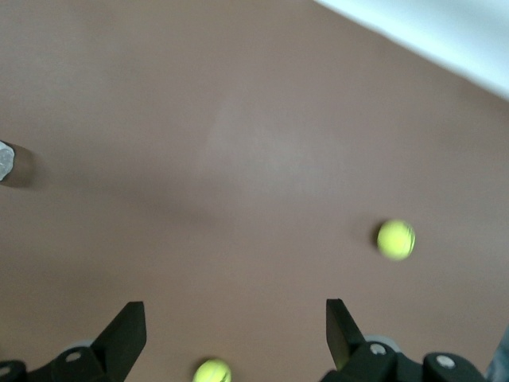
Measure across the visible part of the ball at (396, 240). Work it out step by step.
Real size ~ 6.7 cm
Opposite edges: (377, 240), (414, 240)
Size in pixels = 414 - 377 = 37 px
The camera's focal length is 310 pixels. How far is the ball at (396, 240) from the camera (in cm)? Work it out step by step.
Depth = focal length * real size / size in pixels = 310 * 6.7 / 37 = 56.1 cm
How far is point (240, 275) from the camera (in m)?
0.612
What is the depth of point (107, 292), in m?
0.589
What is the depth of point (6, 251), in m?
0.563
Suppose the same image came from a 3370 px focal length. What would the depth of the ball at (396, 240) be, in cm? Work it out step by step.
Depth = focal length * real size / size in pixels = 3370 * 6.7 / 37 = 610.2 cm
